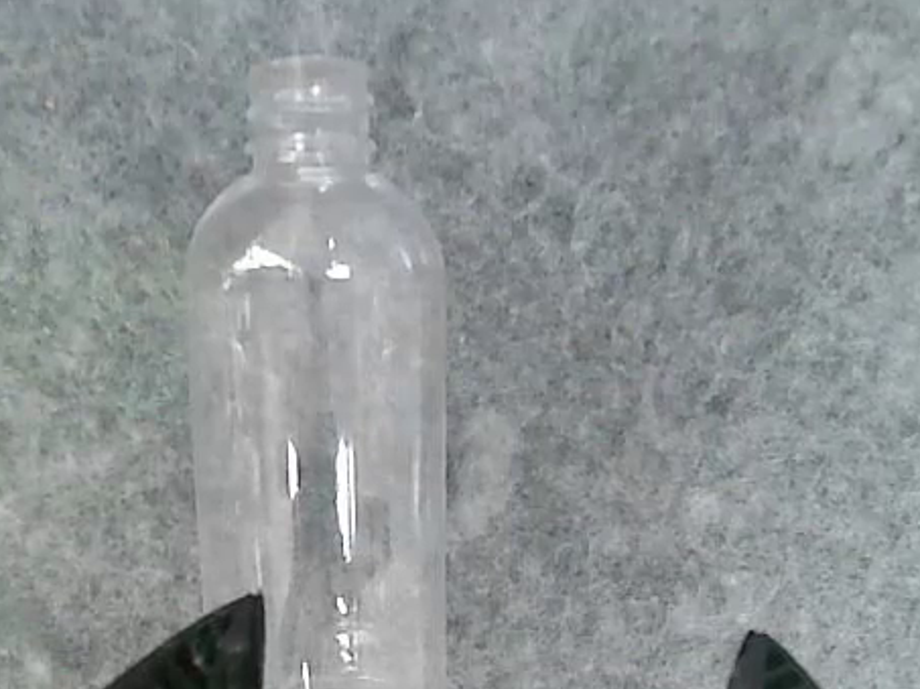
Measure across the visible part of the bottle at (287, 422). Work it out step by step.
Physical size ≈ 4.8 cm
Edges: (193, 422), (443, 422)
Apparent size = 443 - 193 = 250 px
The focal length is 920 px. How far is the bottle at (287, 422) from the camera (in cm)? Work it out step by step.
Depth = focal length * physical size / apparent size = 920 * 4.8 / 250 = 17.7 cm
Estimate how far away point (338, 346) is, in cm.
16.9
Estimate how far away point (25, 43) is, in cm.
15.5
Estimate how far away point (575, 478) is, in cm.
18.7
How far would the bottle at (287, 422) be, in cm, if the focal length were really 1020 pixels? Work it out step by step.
Depth = focal length * physical size / apparent size = 1020 * 4.8 / 250 = 19.6 cm
